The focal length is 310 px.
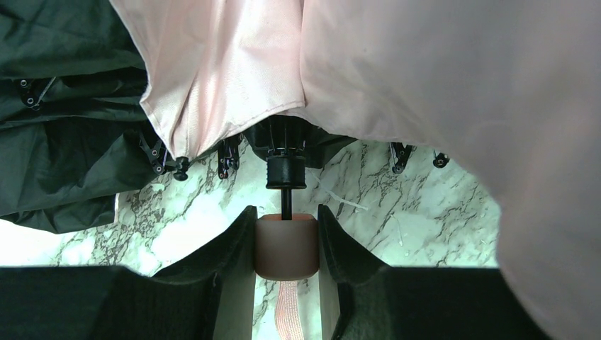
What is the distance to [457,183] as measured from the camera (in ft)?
0.585

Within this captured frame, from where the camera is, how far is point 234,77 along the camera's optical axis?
4.44 inches

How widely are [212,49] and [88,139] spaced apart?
0.095 meters

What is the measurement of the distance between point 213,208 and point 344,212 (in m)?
0.083

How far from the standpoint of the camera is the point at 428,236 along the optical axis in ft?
0.600

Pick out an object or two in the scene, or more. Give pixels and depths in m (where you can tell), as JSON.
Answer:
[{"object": "thin black shaft", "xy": [286, 200], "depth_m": 0.133}, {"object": "pink strap", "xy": [288, 312]}]

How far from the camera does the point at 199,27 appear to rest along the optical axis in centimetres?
11.8

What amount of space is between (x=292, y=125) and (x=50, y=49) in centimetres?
10.0

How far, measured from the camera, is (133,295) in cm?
3.3

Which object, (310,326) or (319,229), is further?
(319,229)

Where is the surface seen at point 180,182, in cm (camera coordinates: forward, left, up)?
(19.6, 7.9, -0.6)

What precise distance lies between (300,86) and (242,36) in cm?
2.8

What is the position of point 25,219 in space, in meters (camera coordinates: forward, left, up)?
(0.170, 0.156, -0.026)

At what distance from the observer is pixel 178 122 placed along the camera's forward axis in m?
0.128

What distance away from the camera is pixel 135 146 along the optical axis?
16.0 cm

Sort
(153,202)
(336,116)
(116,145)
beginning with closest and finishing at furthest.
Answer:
1. (336,116)
2. (116,145)
3. (153,202)

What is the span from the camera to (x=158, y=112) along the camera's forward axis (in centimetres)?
12.7

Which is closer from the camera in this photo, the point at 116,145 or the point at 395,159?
the point at 116,145
